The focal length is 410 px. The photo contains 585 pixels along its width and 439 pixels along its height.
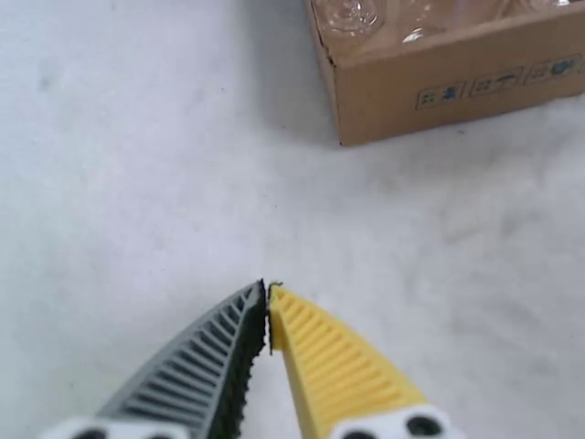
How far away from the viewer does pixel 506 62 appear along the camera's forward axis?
158 mm

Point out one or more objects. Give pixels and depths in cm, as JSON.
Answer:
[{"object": "box", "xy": [457, 88], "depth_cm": 16.8}]

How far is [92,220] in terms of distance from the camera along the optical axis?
20.5cm

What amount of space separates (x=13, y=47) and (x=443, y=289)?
0.305m

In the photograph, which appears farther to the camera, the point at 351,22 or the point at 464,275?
the point at 351,22

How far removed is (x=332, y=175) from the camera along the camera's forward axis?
0.646 feet

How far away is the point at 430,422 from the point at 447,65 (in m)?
0.127

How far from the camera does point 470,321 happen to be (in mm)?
161

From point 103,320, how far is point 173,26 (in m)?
0.182

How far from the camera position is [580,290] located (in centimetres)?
15.9

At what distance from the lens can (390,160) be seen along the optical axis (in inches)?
7.68

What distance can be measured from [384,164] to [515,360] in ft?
0.319

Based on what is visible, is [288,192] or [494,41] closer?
[494,41]

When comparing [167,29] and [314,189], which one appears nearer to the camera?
[314,189]

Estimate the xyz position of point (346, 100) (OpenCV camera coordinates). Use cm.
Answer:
(2.2, -4.8, 16.5)

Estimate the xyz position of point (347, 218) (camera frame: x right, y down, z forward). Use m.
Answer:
(0.025, -0.001, 0.186)

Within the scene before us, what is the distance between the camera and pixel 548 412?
14.4 centimetres

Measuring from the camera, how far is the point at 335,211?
0.189 metres
